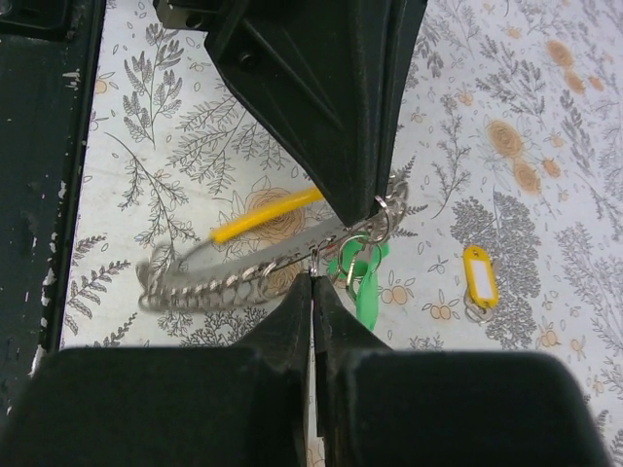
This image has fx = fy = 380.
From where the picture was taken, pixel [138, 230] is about 21.6 cm away.
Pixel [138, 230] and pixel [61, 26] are 14.1 cm apart.
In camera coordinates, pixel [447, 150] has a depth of 31.8 cm.
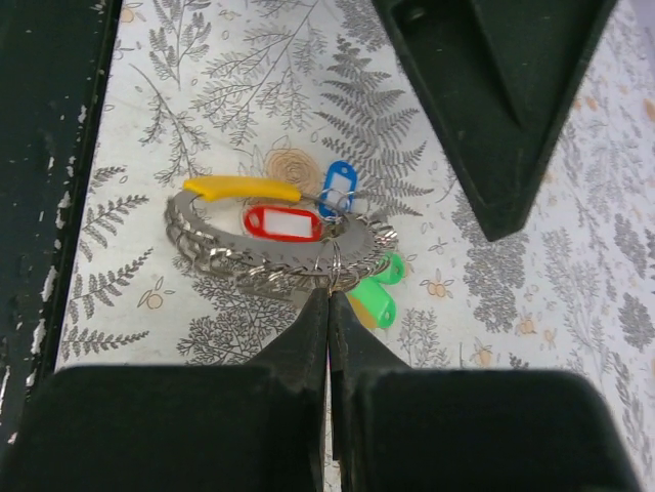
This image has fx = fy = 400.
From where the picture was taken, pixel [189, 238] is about 20.3 cm away.
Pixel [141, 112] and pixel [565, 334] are 36.8 cm apart.
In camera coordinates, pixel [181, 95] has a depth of 24.1 cm.
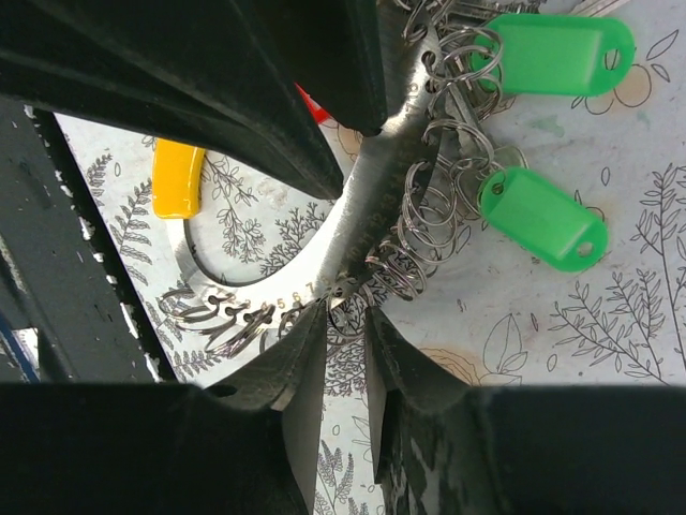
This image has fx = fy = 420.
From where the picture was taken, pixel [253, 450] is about 4.9 cm away.
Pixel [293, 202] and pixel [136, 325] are 9.0 cm apart.
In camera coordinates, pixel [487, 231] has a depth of 15.0 cm.
